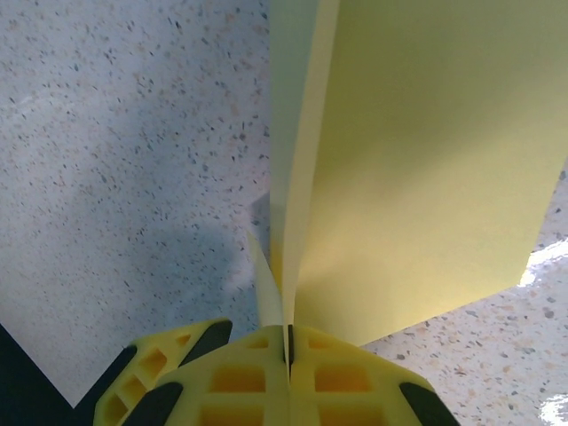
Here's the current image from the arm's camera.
Operator: Which one's nearer, the spot at (249, 312) or the spot at (373, 98)?
Robot: the spot at (373, 98)
Operator: Can you tell how far the paper located at (426, 169) is from the camera, in millimeters?
Robot: 104 mm
Operator: Which one is more distant from the lens: the spot at (11, 133) or the spot at (246, 43)?
Robot: the spot at (11, 133)
Operator: Please report the distance between the lens and the spot at (166, 147). (in millimeters)
Robot: 172 mm
Operator: Estimate, in the real 3D scene, the distance from the paper located at (426, 169) to the spot at (373, 98). (in millimeters)
Robot: 26 mm
Operator: If I'm looking through this camera, how far away is the spot at (533, 182), in millimeters?
Robot: 98 mm
